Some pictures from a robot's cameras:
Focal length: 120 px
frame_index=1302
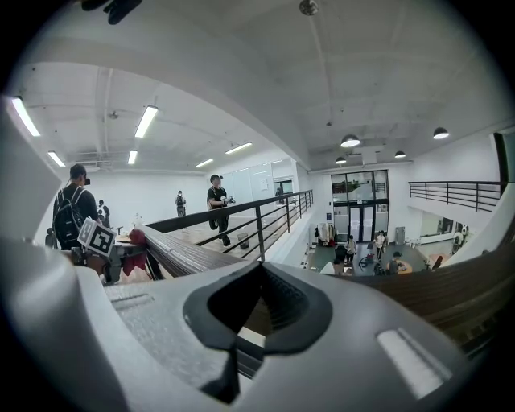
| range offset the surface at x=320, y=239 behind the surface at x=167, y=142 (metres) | 3.0 |
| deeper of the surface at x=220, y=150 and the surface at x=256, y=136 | surface at x=220, y=150 |
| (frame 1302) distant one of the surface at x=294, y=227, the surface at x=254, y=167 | surface at x=254, y=167 |
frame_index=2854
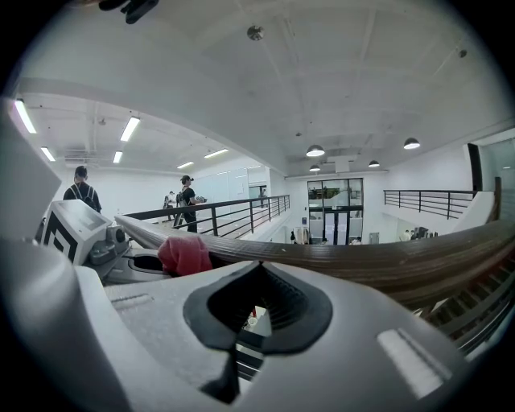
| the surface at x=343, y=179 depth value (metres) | 6.5 |
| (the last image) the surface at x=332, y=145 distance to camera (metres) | 5.0 |
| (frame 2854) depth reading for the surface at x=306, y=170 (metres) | 6.9 |
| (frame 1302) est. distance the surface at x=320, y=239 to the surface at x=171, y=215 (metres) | 8.4 |
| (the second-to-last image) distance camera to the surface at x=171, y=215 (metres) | 5.1 |
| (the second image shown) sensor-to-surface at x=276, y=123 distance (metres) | 3.7 |
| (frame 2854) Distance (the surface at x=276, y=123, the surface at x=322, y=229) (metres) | 6.5 |
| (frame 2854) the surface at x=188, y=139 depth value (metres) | 4.1 |
